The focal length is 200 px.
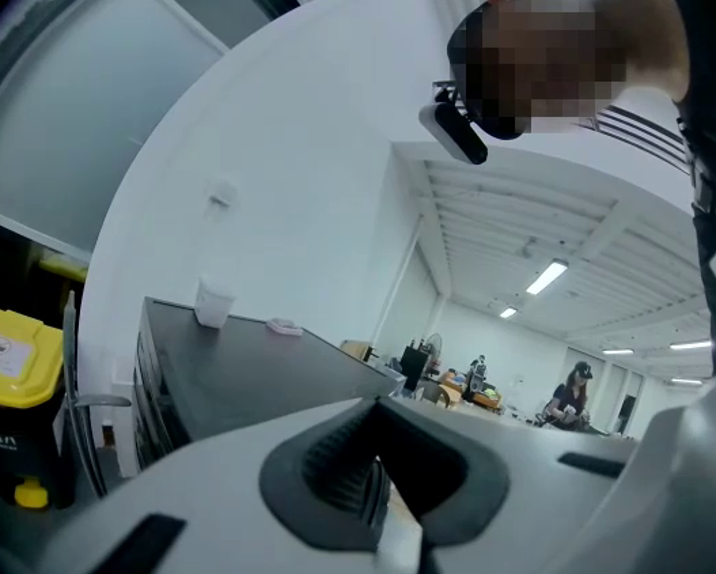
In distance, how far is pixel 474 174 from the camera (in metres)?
1.67

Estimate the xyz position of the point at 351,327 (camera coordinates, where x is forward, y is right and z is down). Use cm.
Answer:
(187.6, -6.5, 37.1)

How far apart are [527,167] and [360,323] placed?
191.0 centimetres

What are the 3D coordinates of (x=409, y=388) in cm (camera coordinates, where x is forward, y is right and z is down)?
(290.4, 78.9, 157.5)

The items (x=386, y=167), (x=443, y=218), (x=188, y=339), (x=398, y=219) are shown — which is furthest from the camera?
(x=443, y=218)

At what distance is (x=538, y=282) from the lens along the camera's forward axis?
7.116ft

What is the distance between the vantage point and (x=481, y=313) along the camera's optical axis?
4.99 meters

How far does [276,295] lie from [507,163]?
176.4 centimetres

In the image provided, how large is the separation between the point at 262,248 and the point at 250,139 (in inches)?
19.41

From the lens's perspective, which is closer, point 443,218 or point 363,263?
point 363,263

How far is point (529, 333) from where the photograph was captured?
4.25m

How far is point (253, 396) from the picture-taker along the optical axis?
263 millimetres

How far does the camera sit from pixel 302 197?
104.7 centimetres

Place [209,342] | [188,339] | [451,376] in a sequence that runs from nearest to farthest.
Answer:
[188,339], [209,342], [451,376]

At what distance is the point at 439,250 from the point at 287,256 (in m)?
2.97

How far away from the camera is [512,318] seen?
178.81 inches

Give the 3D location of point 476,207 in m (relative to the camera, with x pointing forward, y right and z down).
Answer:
(2.089, 1.349, -0.940)

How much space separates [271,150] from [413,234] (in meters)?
1.93

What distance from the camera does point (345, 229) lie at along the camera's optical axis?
1.42 metres

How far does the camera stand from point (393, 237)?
2037 mm

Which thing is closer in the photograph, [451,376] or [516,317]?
[516,317]

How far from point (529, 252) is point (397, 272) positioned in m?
1.49

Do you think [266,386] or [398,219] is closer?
[266,386]
